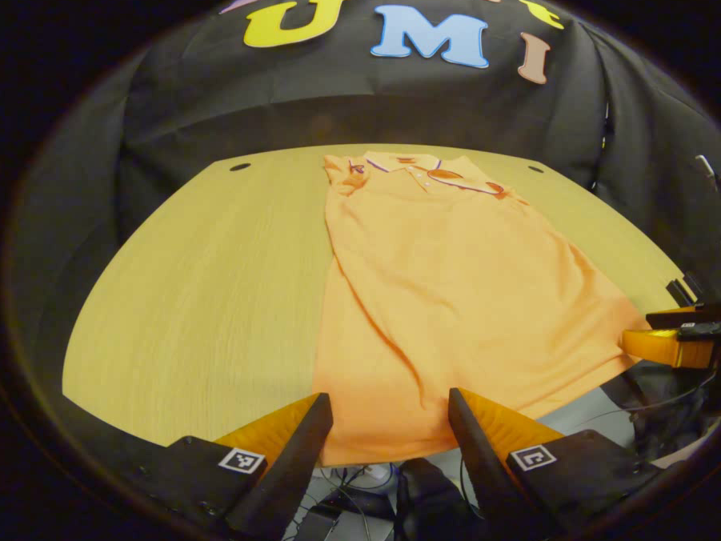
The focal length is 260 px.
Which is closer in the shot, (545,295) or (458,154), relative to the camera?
(545,295)

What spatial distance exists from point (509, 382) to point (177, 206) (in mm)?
638

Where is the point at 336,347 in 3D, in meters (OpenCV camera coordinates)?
(-0.019, 0.066, 0.185)

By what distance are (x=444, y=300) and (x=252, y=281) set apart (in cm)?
18.9

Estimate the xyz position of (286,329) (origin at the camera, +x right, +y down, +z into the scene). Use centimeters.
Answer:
(-6.2, 5.4, 20.0)

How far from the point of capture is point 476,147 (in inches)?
27.97

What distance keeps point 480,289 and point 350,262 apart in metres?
0.133

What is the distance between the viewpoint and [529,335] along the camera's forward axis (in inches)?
7.12

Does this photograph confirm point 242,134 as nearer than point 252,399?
No

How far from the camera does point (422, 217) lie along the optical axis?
331 mm

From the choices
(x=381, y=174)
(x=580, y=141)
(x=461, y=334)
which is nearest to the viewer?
(x=461, y=334)

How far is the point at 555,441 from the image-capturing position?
0.168 ft

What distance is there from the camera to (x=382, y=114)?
25.02 inches

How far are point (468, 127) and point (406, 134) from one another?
0.211 m

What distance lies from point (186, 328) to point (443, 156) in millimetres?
713

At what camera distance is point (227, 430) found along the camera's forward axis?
0.127 metres

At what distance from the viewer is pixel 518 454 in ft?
0.171

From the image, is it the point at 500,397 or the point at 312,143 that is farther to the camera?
the point at 312,143

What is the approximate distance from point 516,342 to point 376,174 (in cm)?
41.5

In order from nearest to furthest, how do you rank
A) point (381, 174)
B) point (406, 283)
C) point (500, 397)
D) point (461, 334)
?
point (500, 397) → point (461, 334) → point (406, 283) → point (381, 174)

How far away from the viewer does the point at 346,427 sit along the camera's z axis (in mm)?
133

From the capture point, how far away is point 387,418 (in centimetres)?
13.7

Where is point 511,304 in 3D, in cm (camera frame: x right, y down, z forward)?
(14.3, 3.6, 21.1)
